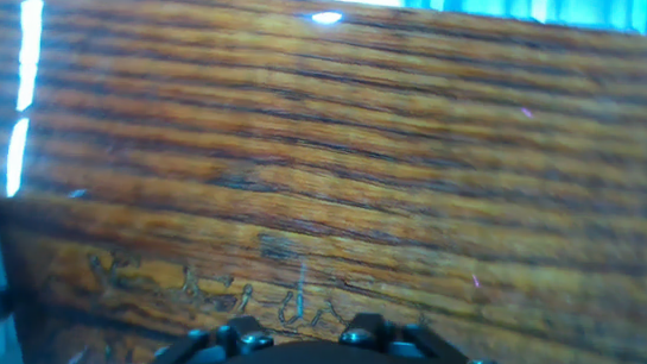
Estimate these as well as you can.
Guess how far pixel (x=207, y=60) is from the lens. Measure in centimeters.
42.8 cm
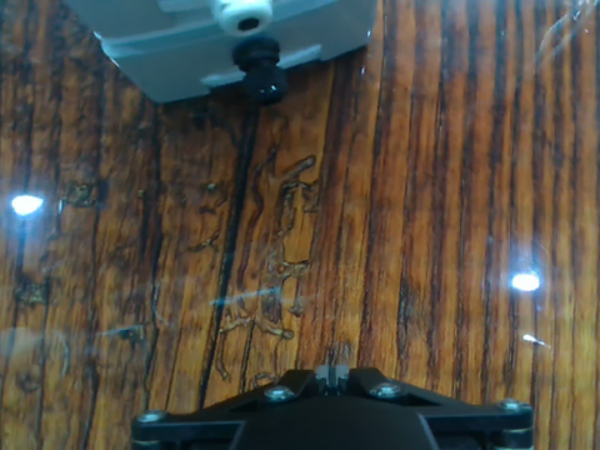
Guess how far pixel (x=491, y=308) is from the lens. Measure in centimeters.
40.1 cm
